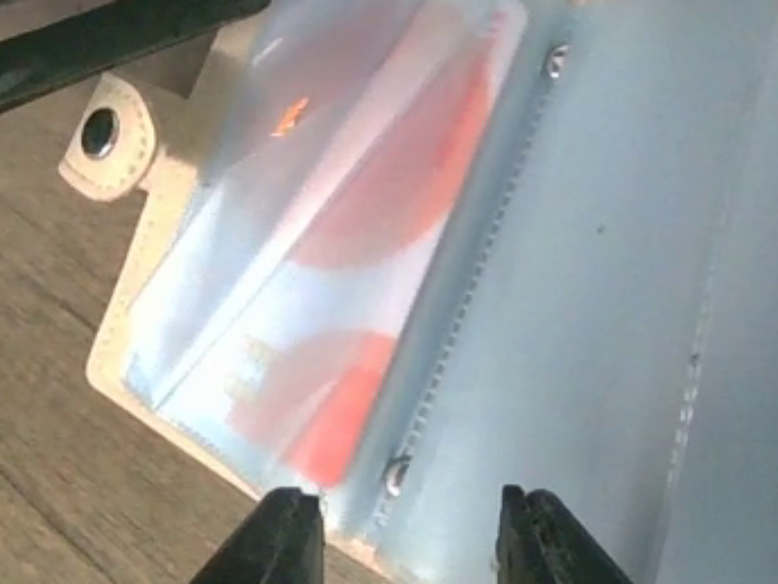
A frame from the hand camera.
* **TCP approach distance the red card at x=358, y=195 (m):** 0.071
